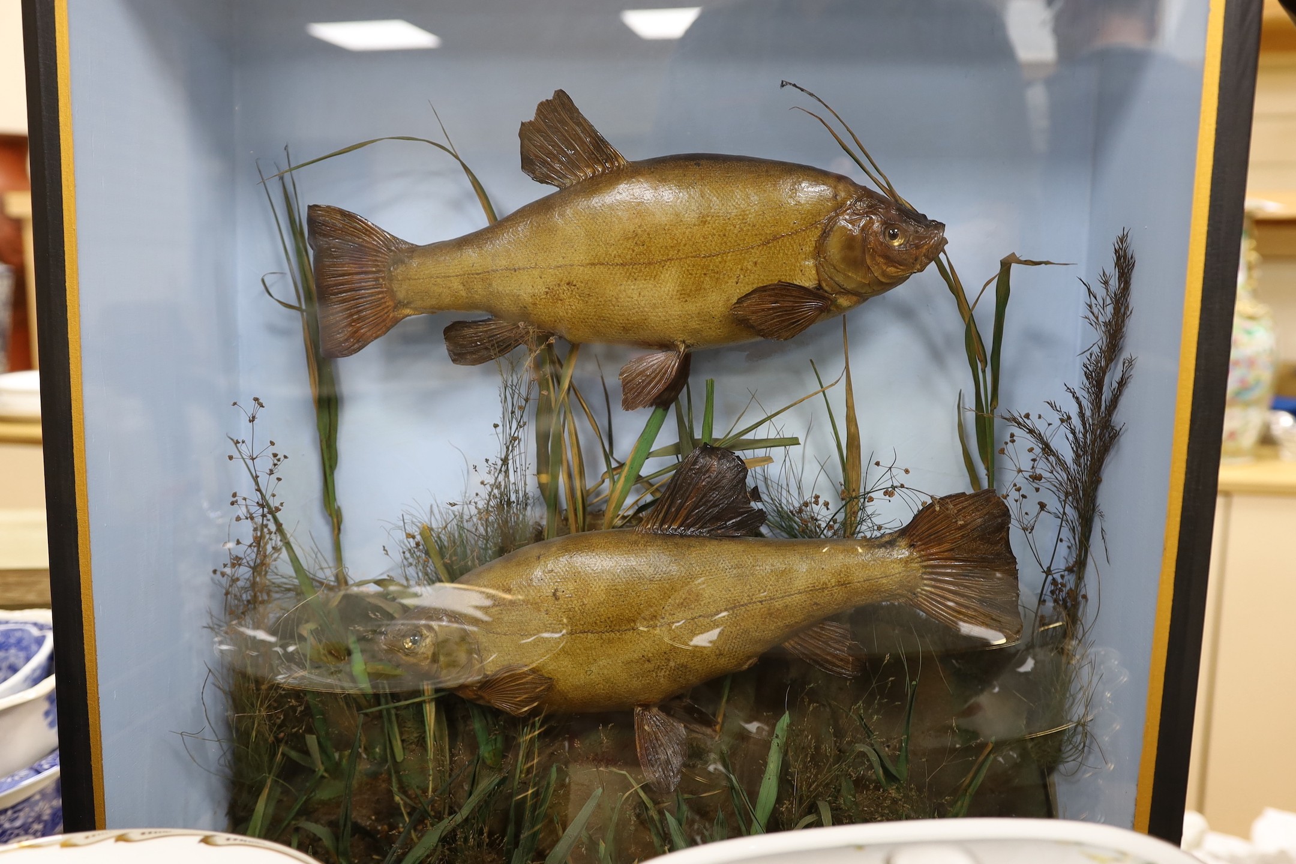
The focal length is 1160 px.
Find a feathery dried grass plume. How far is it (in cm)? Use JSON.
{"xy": [1079, 443], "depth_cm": 88.2}
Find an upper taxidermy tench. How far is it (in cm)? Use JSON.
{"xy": [630, 257], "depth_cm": 85.9}
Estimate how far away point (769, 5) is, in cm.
85.7
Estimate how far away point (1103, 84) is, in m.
0.868
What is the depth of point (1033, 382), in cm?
89.3
